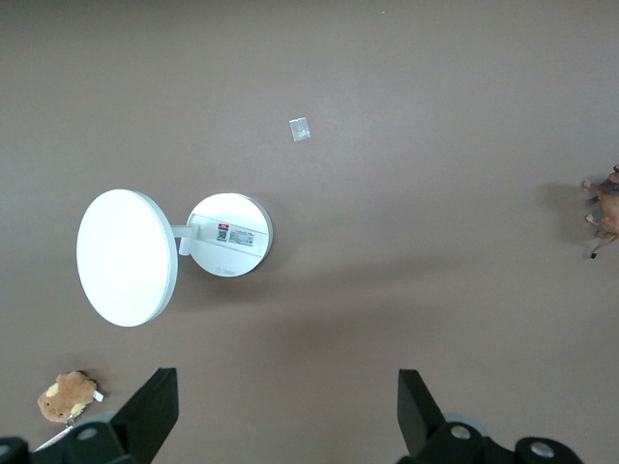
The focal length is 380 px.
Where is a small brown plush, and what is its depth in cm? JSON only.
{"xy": [65, 396], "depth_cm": 55.2}
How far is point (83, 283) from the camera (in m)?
0.336
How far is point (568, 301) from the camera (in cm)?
54.2
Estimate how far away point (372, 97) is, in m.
0.519
